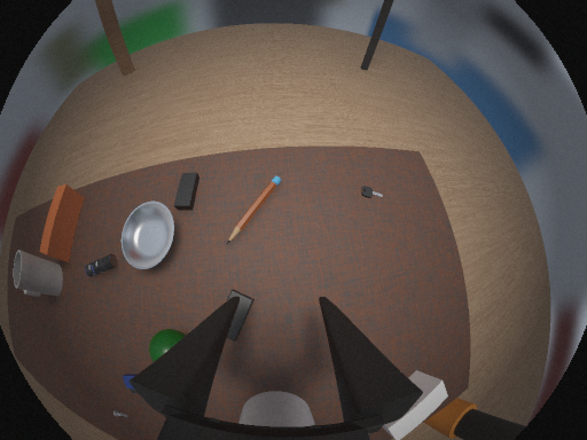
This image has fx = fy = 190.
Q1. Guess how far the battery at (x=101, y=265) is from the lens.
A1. about 17.9 centimetres

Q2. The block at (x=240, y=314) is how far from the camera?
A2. about 19.2 centimetres

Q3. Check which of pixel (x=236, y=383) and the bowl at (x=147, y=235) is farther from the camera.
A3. the bowl at (x=147, y=235)

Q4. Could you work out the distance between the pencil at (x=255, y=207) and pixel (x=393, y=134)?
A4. about 145.9 centimetres

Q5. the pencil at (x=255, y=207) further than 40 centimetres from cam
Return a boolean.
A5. false

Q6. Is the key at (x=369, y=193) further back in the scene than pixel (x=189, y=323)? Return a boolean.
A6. true

